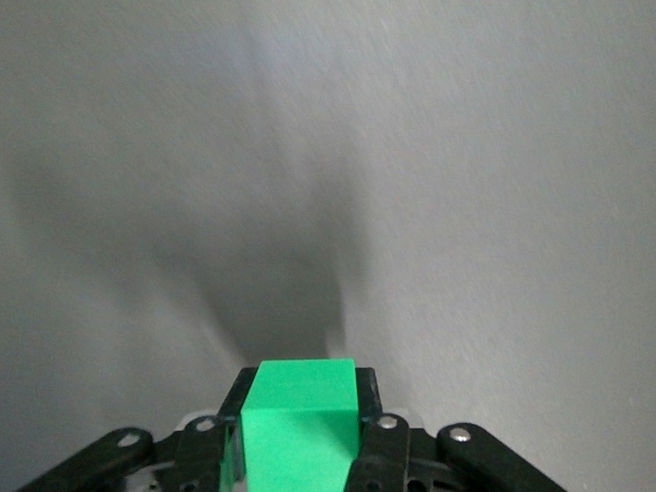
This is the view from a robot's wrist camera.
**What depth does the camera see the surface at 146,310 at?**
177 mm

**For this image, determine the depth of the surface at 63,314.**
177 mm

**Find the depth of the surface at 247,61.**
157 mm

**Say how far the surface at 146,310 is from the surface at 247,61.**
109 mm

**Find the distance between the surface at 41,39 and the camera.**
155 mm

